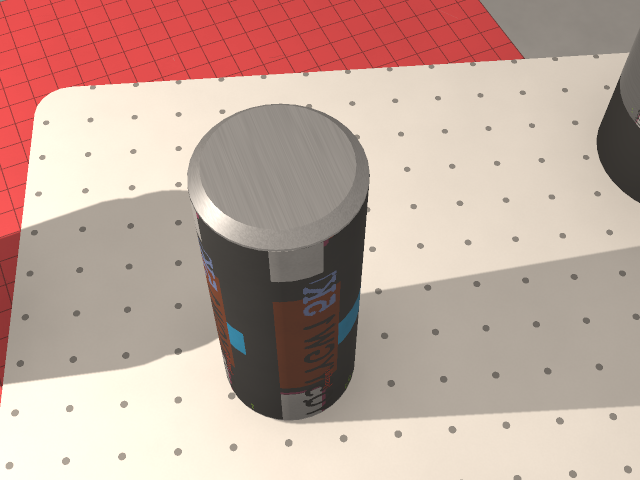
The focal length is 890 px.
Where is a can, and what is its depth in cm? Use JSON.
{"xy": [282, 252], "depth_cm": 24.4}
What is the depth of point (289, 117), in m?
0.26
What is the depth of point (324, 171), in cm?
25.3
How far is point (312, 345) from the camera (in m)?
0.30
